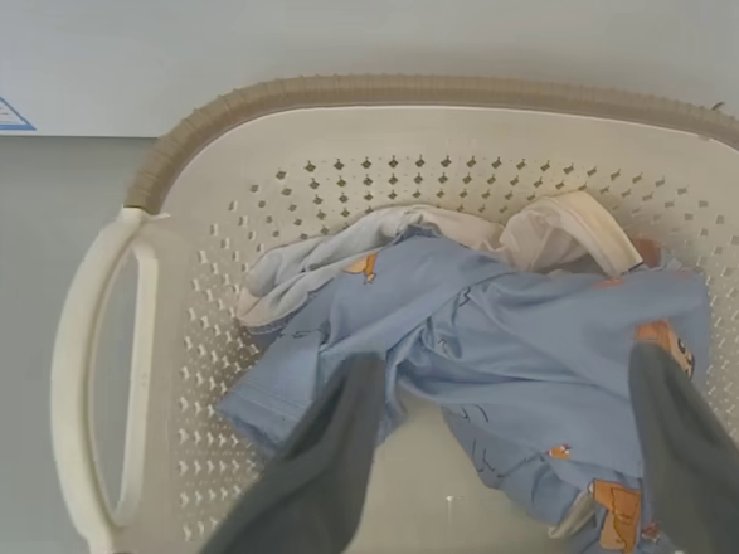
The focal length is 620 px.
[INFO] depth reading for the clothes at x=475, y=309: 25.8 cm
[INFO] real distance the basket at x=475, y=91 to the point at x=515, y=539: 22.1 cm
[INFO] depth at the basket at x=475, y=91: 25.7 cm
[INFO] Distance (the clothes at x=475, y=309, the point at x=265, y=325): 10.1 cm
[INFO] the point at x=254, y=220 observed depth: 28.9 cm
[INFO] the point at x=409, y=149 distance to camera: 27.9 cm
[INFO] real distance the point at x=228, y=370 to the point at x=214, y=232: 6.1 cm
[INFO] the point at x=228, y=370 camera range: 28.8 cm
